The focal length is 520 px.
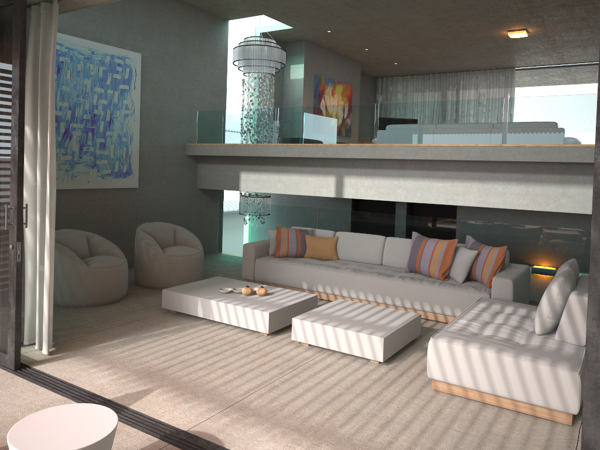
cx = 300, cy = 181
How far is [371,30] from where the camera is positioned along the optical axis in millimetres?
9986

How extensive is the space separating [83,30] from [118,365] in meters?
4.86

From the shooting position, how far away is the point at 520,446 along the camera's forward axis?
3094mm

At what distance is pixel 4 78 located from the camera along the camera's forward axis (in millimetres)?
4035

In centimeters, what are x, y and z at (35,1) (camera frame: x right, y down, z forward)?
(-223, -152, 436)

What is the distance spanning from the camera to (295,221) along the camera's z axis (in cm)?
857

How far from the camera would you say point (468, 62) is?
1257 cm

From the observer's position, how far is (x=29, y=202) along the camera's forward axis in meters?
4.40

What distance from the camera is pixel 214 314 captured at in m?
5.23

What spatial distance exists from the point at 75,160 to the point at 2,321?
3.36 metres

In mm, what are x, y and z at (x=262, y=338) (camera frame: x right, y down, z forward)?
(-351, 1480, 4886)

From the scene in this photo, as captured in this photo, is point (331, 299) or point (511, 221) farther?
point (511, 221)

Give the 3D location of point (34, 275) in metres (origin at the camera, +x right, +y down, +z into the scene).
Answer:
(-2.30, 0.81, 4.48)

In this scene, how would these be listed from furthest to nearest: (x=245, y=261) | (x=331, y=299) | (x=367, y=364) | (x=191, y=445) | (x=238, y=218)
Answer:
(x=238, y=218) > (x=245, y=261) > (x=331, y=299) > (x=367, y=364) > (x=191, y=445)

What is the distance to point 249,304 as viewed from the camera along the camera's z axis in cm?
512

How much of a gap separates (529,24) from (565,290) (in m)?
6.77

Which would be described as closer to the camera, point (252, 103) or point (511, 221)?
point (511, 221)

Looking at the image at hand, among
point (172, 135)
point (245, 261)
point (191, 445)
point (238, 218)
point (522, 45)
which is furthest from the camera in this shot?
point (522, 45)

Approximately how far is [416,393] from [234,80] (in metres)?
7.45

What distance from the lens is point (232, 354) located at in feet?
14.6

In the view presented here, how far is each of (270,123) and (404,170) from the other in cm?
229

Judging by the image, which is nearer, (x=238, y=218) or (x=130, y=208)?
(x=130, y=208)

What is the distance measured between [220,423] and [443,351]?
1.64 m
